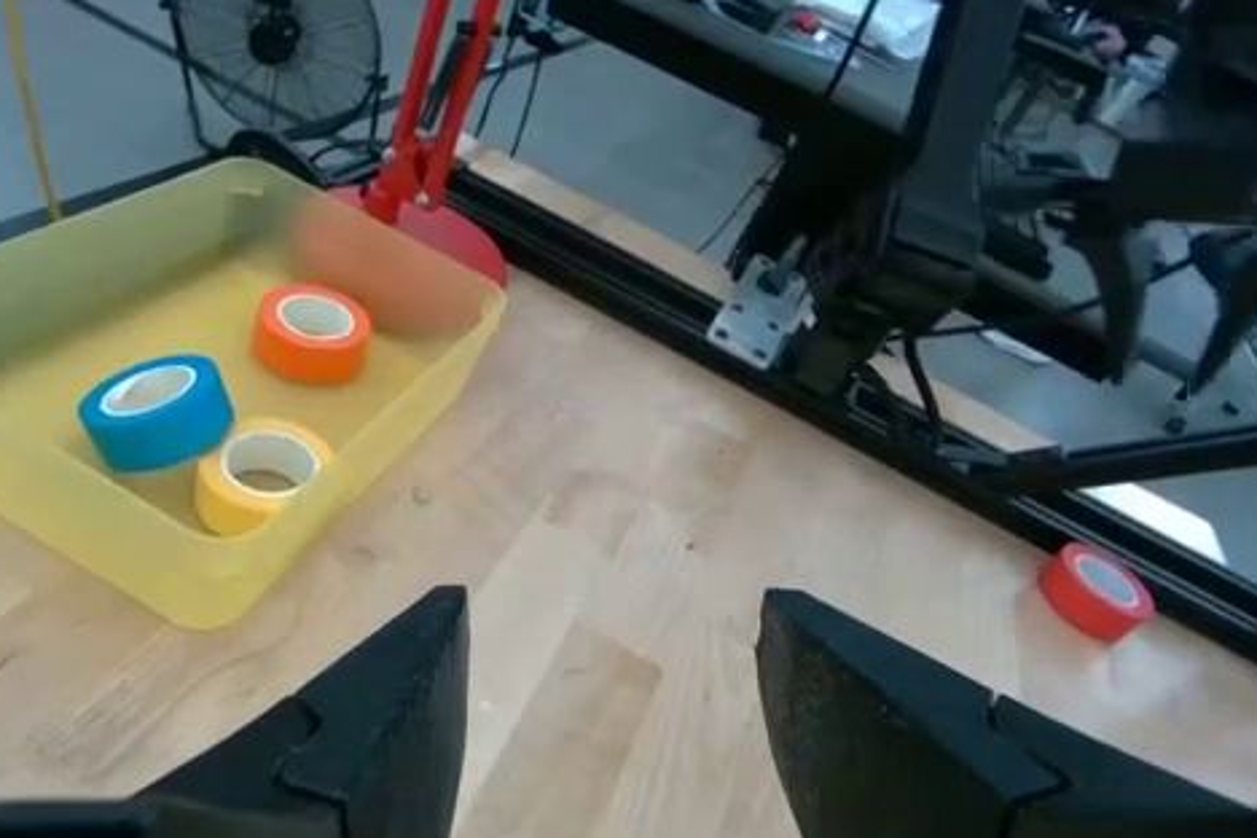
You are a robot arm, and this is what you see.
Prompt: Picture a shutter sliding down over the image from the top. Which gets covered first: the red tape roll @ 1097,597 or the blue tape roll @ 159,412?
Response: The blue tape roll.

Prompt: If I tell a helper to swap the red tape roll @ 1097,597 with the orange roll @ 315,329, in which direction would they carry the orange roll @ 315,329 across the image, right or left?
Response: Right.

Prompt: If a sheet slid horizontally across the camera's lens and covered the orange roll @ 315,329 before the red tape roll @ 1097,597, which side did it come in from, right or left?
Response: Left.

